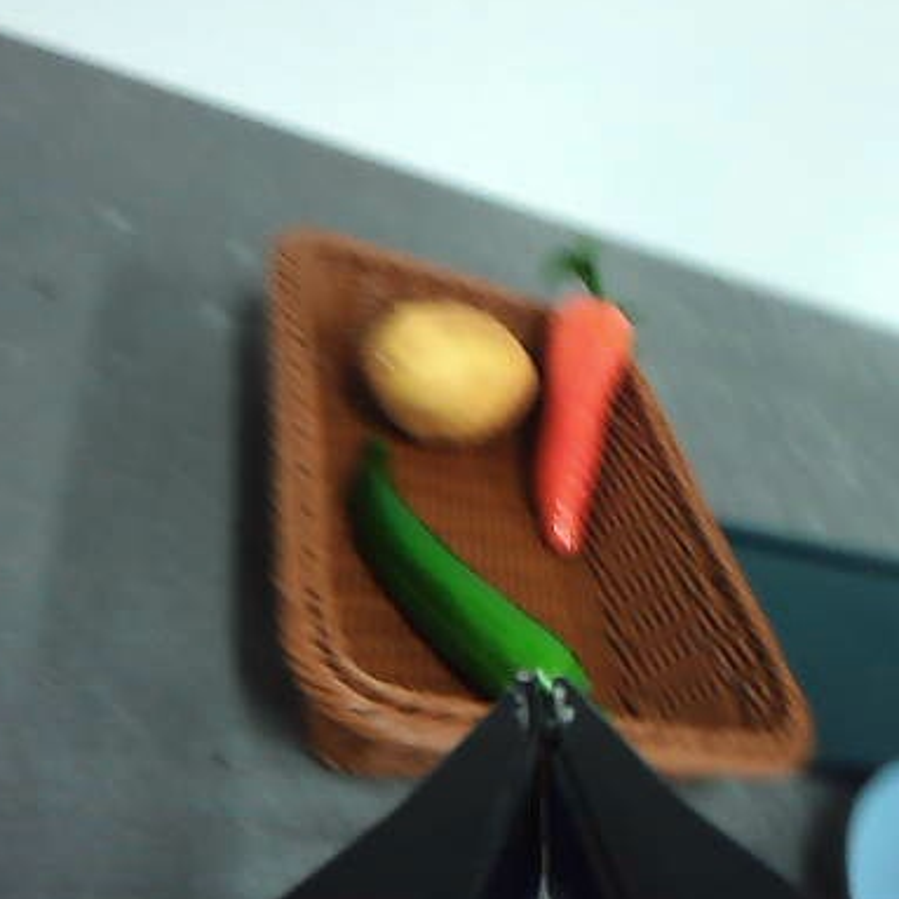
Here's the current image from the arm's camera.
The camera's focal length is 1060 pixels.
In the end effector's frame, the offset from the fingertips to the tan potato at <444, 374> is 4.3cm to the left, 3.9cm down and 33.6cm forward.
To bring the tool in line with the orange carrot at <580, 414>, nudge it right.
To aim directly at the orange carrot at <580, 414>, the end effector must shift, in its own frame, down.
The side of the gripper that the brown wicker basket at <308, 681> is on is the left.
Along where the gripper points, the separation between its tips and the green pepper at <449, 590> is 23.9cm.
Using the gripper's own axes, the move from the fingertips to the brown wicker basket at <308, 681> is 6.6cm to the left, 8.1cm down and 14.7cm forward.
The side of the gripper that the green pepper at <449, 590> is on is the left.
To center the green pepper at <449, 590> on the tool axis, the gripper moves 3.4cm to the left and 9.6cm down.
